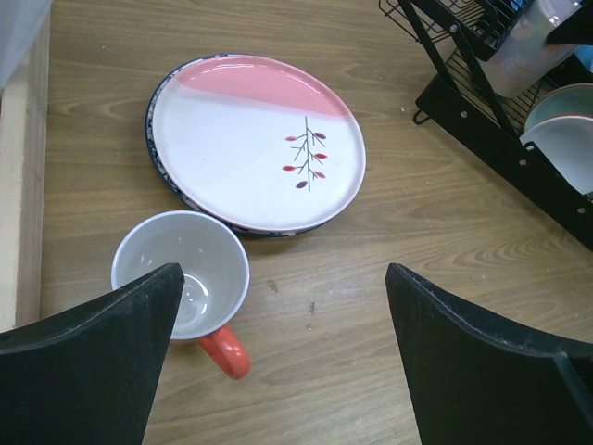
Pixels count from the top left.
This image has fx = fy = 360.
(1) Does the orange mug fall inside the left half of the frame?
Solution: yes
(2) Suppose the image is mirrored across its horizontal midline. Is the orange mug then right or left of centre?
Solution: left
